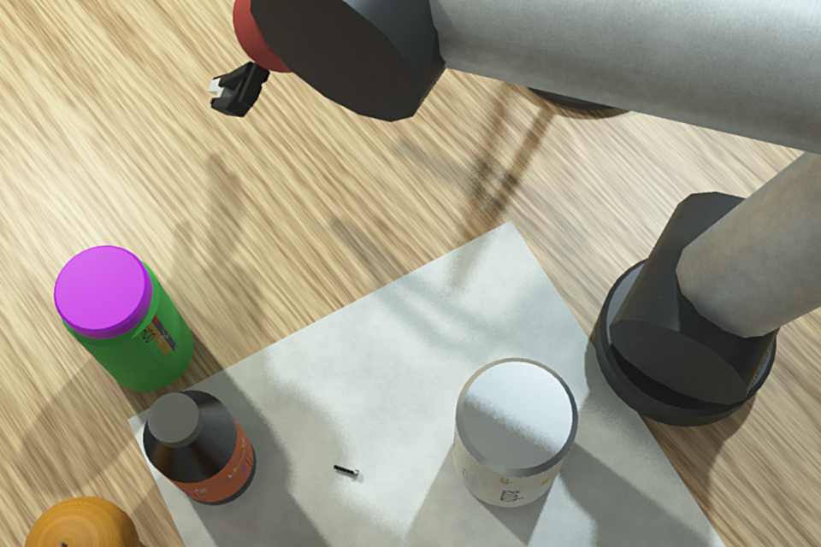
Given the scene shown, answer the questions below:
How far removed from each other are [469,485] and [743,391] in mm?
189

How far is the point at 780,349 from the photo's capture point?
75.9 centimetres

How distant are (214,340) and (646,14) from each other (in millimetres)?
452

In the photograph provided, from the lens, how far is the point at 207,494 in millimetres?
687

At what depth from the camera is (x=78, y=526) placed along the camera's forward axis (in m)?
0.658

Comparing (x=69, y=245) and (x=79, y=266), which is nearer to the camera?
(x=79, y=266)

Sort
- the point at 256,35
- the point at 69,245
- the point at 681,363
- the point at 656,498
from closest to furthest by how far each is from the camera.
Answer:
the point at 256,35, the point at 681,363, the point at 656,498, the point at 69,245

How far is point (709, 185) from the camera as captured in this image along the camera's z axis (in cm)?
81.1

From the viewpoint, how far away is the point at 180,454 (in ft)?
2.060

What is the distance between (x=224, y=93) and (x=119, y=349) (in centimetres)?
17.9

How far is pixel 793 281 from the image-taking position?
0.530 m

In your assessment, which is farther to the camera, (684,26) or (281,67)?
(281,67)

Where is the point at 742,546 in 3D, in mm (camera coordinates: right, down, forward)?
(223, 184, 707)

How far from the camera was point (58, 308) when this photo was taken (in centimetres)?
64.8

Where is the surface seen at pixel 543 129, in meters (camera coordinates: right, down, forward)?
(0.105, -0.114, 0.833)

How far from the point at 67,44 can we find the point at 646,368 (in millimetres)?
541

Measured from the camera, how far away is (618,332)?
66.5cm
